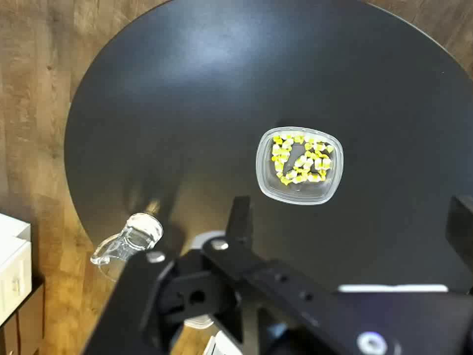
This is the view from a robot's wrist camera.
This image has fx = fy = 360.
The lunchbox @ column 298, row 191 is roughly 18 cm across.
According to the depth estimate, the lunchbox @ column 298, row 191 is 80 cm from the camera.
